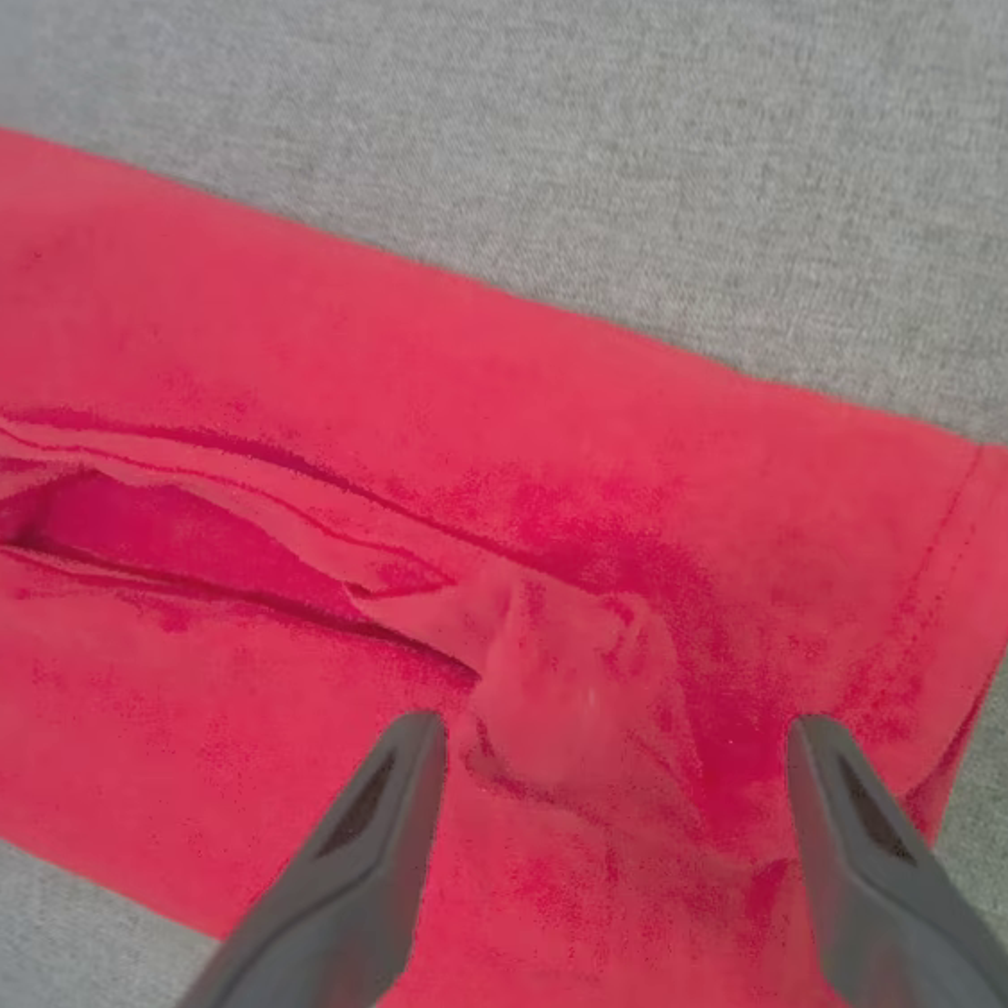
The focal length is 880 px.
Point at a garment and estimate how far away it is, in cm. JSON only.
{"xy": [76, 480], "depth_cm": 19.8}
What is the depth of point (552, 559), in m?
0.164
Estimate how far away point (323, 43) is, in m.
0.199
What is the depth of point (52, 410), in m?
0.198
